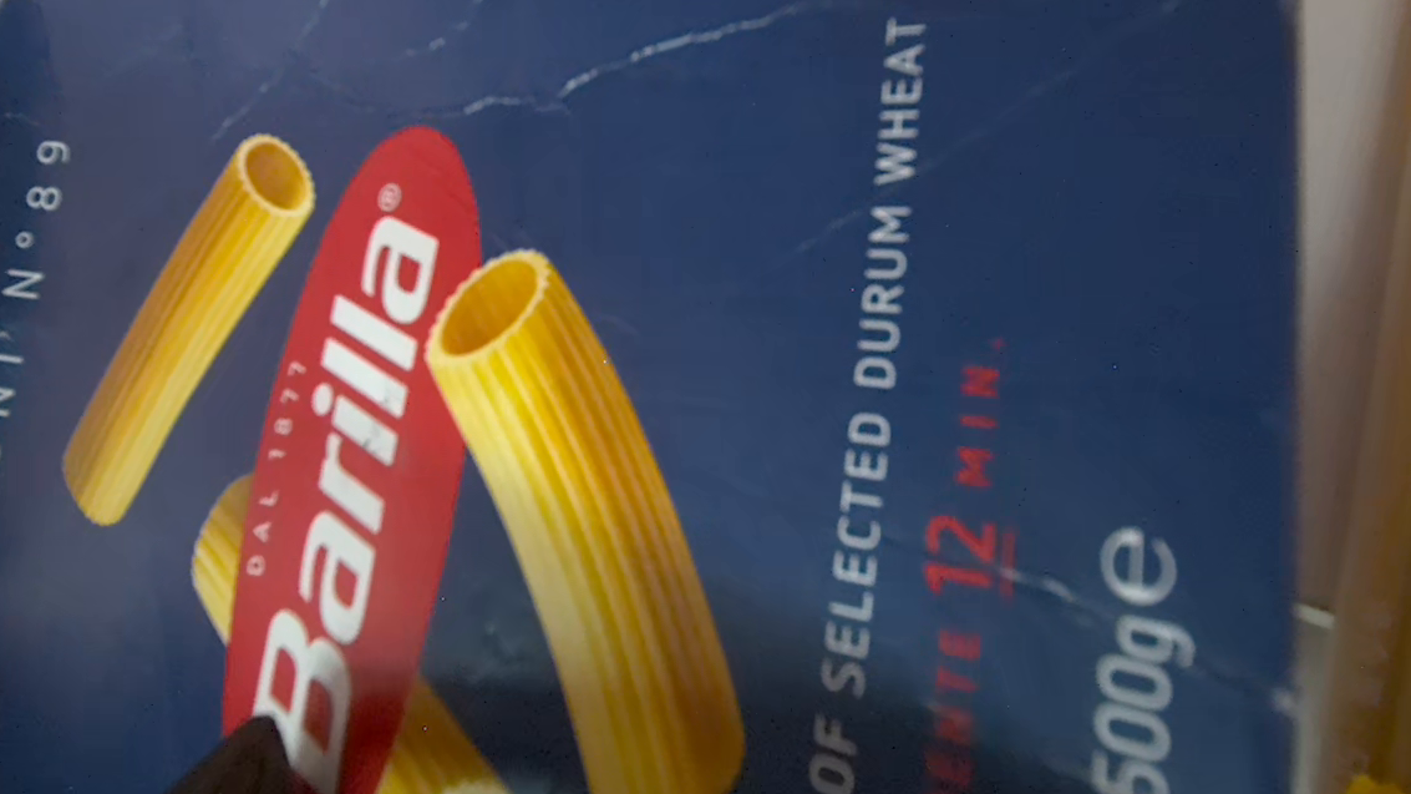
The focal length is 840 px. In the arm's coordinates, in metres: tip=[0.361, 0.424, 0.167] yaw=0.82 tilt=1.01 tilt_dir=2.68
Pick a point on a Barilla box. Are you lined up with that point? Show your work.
Barilla box: at (584, 362)
Where the gripper would land, going straight down: (663, 762)
Gap right in the image ≈ 0.000 m
Gap up in the image ≈ 0.037 m
Image right, in the arm's axes = (cos(yaw), sin(yaw)) = (cos(0.82), sin(0.82)) = (0.682, 0.731)
Image up, in the arm's axes = (-sin(yaw), cos(yaw)) = (-0.731, 0.682)
Move = gap right × image right + gap up × image up = 0.000 × (0.682, 0.731) + 0.037 × (-0.731, 0.682) = (-0.027, 0.025) m
Target = tip + move = (0.361, 0.424) + (-0.027, 0.025) = (0.334, 0.449) m
Length of the move = √((-0.027)² + 0.025²) = 0.037 m
Lined up (within 0.02 m)? 0.037 ≥ 0.02, so no
